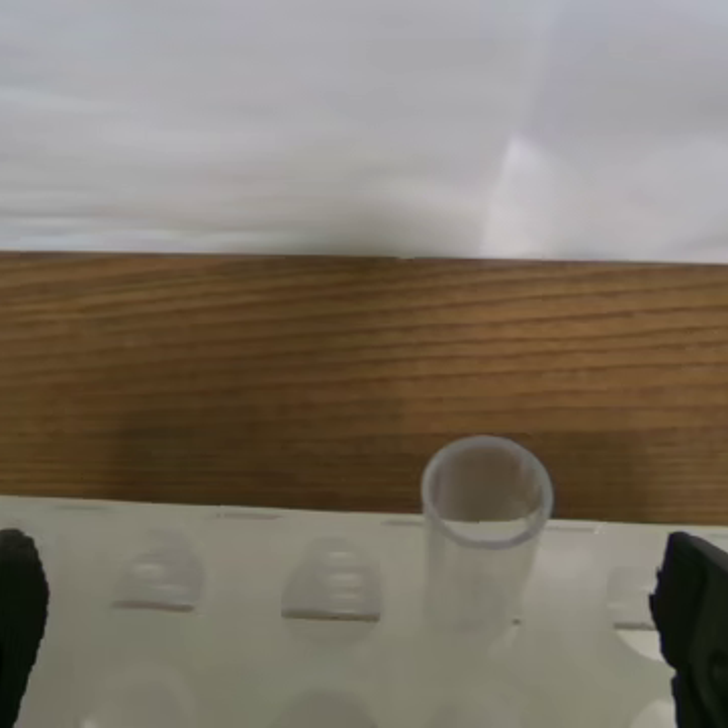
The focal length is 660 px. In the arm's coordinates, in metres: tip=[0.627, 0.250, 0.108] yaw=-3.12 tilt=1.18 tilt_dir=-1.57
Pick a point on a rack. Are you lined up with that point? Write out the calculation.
Rack: pixel (69, 551)
Going straight down, the gripper lands at: (355, 605)
Gap right in the image ≈ -0.054 m
Gap up in the image ≈ 0.007 m
Image right, in the arm's axes = (cos(yaw), sin(yaw)) = (cos(-3.12), sin(-3.12)) = (-1.000, -0.022)
Image up, in the arm's axes = (-sin(yaw), cos(yaw)) = (0.022, -1.000)
Move = gap right × image right + gap up × image up = -0.054 × (-1.000, -0.022) + 0.007 × (0.022, -1.000) = (0.054, -0.006) m
New position = tip + move = (0.627, 0.250) + (0.054, -0.006) = (0.681, 0.244) m
Distance to move = √(0.054² + (-0.006)²) = 0.054 m
Lined up (within 0.02 m)? 0.054 ≥ 0.02, so no
